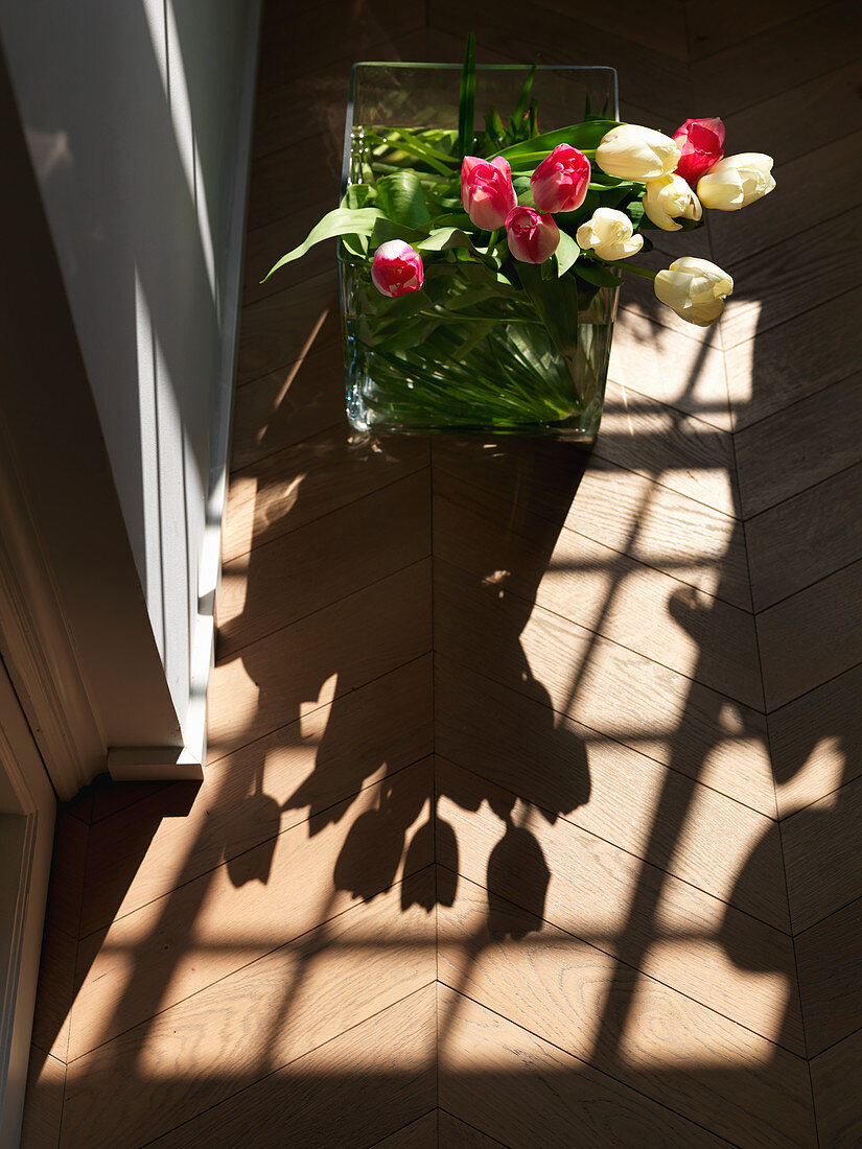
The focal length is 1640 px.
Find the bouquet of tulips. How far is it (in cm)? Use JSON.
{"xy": [515, 257], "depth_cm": 110.9}
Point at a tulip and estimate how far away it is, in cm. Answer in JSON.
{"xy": [636, 153], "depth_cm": 107.9}
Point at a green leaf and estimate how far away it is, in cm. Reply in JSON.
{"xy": [554, 138], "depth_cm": 120.2}
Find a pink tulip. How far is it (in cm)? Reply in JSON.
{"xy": [486, 191], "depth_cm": 109.8}
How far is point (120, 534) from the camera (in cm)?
98.3
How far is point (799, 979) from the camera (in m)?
1.14
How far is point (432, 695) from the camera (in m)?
1.25
